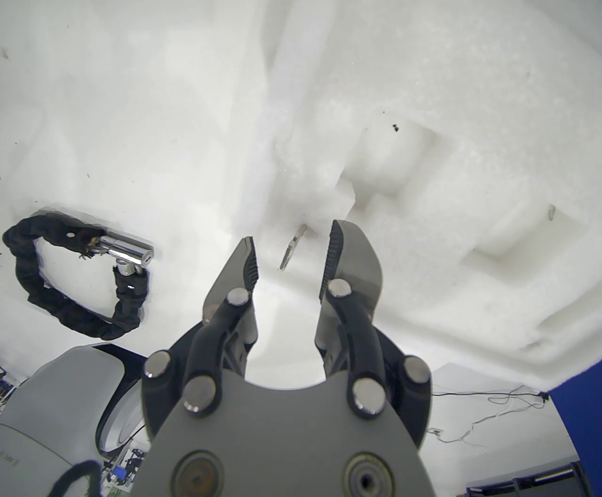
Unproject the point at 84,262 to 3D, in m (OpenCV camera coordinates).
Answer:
(-0.249, 0.027, 0.253)

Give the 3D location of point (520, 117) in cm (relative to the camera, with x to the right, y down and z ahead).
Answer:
(9.3, -5.0, 8.3)

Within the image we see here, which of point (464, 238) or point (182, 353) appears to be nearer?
point (182, 353)

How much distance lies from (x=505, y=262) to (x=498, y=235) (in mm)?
22

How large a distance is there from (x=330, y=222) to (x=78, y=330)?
0.402 meters

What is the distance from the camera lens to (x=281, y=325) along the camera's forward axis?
254 mm

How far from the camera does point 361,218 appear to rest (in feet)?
0.411

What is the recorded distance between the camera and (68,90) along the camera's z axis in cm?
14.4

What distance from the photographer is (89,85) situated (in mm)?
141

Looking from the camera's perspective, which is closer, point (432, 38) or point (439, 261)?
point (432, 38)

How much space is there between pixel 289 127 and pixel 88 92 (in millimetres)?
156

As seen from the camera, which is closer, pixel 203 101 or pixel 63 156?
pixel 203 101

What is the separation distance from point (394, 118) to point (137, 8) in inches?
6.12

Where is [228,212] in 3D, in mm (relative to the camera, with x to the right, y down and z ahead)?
(-54, -22, 182)

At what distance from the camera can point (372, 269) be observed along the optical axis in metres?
0.094

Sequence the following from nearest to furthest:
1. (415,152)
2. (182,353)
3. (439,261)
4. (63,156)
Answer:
(182,353) < (415,152) < (439,261) < (63,156)

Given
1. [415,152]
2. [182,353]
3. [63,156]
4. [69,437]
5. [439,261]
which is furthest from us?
[69,437]

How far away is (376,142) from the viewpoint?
0.105m

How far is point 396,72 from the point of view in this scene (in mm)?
83

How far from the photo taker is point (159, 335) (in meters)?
0.317

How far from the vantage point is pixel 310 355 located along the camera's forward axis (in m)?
0.277

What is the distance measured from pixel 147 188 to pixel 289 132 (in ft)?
0.465

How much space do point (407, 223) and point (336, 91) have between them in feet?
0.249
